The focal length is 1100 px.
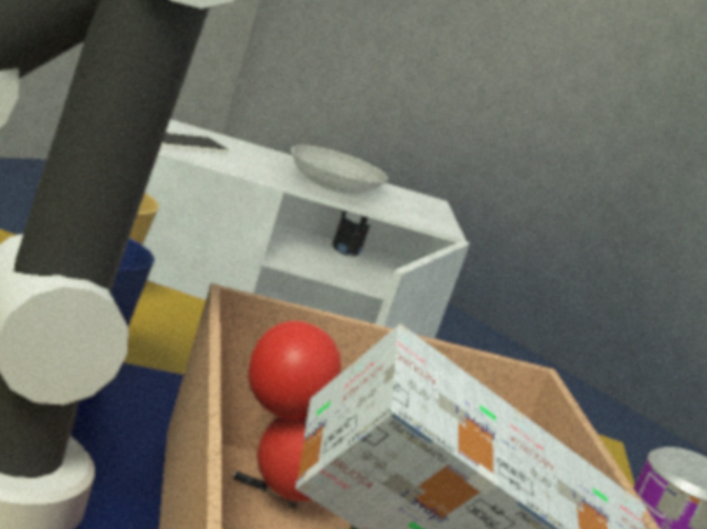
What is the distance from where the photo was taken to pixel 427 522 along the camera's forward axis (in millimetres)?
563

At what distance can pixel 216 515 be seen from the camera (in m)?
0.487

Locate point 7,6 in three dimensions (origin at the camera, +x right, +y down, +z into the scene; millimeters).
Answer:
(-174, -130, 556)

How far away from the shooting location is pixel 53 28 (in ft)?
1.843

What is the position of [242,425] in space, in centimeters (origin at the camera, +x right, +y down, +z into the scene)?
(-8.0, 11.7, 79.1)

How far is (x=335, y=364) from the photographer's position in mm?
689

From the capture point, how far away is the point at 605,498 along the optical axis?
61.0 centimetres

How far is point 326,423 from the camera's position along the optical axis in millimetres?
573

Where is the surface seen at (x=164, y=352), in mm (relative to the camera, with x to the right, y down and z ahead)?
(-159, 74, 919)

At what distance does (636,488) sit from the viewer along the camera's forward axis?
2.362ft

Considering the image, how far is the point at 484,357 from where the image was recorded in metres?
0.794

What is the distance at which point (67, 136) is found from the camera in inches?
22.24
